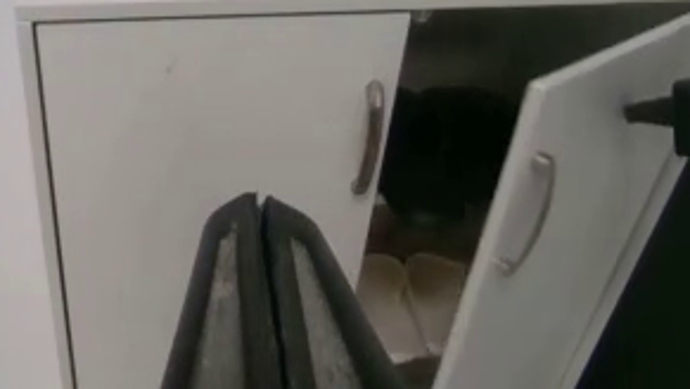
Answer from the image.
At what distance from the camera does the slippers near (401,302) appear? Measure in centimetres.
Somewhere near 83.8 centimetres.
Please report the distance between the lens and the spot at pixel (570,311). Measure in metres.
Close to 0.671 metres.
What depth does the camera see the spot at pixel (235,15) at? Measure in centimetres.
45.1 centimetres from the camera.
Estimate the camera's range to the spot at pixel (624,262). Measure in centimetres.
68.8 centimetres.
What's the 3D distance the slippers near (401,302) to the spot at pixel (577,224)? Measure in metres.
0.299 metres
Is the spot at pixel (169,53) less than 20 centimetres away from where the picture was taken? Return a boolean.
False
